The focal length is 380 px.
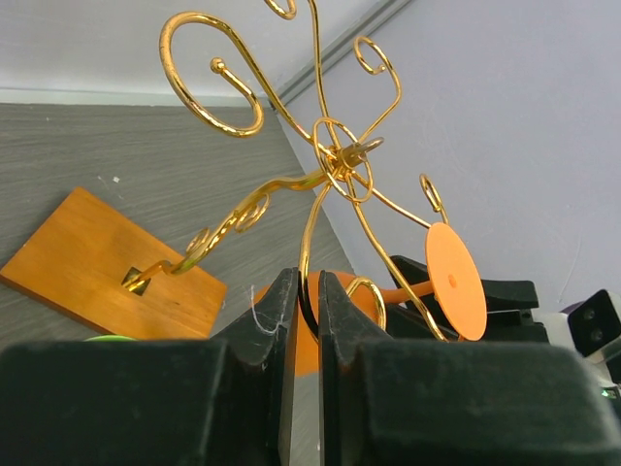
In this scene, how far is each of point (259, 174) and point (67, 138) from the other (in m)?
0.302

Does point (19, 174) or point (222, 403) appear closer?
point (222, 403)

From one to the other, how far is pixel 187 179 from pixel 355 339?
0.514 metres

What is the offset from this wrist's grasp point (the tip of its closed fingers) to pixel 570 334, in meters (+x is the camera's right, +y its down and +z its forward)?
(0.198, 0.058, 0.135)

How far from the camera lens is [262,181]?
66.8cm

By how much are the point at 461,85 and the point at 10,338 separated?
70.0cm

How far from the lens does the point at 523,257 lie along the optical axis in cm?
66.4

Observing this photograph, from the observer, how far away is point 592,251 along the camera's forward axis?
607 mm

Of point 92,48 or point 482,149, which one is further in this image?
point 482,149

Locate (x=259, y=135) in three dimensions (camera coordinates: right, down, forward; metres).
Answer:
(-0.097, -0.187, 0.714)

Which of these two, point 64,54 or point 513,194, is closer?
point 64,54

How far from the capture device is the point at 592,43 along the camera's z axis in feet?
1.772

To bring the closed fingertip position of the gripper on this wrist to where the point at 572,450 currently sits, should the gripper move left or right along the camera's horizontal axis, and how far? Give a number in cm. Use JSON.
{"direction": "right", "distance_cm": 2.3}

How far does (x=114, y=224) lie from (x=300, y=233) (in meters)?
0.337

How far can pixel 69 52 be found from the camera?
1.391ft

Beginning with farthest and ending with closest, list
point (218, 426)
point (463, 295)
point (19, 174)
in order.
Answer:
point (19, 174) → point (463, 295) → point (218, 426)

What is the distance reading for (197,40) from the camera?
51.3 cm

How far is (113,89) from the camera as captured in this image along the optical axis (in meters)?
0.511

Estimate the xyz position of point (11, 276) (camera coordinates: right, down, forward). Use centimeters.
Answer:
(-26.7, 3.7, 33.5)

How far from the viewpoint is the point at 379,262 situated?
806mm

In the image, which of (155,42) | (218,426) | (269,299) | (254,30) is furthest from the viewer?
(254,30)

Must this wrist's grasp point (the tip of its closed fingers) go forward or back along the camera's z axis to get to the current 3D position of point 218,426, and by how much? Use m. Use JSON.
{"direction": "back", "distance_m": 0.108}

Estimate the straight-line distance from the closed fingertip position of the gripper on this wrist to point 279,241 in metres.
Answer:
0.498

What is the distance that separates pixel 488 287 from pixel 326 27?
21.50 inches

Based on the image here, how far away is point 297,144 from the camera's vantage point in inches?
31.69

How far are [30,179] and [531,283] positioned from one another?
492mm

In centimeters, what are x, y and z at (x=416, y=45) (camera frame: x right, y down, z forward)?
(18.5, -33.3, 66.2)
